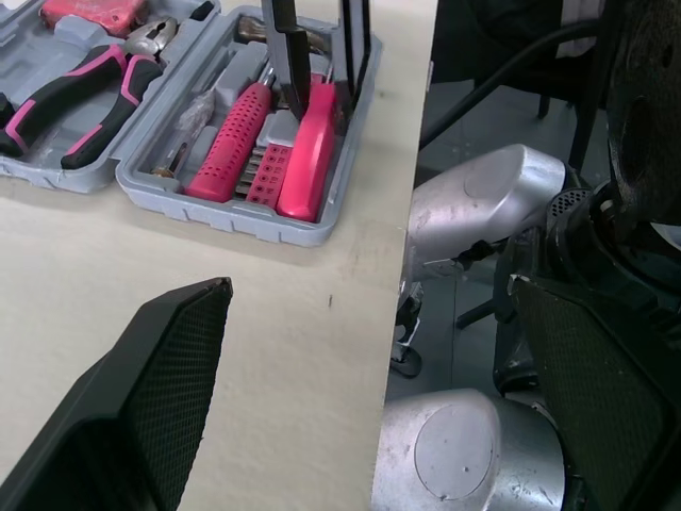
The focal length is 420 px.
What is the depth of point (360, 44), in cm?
22.2
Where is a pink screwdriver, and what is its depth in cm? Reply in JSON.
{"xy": [214, 183], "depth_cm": 21.9}
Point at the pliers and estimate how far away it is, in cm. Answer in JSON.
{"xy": [133, 61], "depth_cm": 26.7}
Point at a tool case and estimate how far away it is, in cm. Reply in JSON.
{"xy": [206, 55], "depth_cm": 28.0}
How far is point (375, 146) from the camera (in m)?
0.28
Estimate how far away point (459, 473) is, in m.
0.23
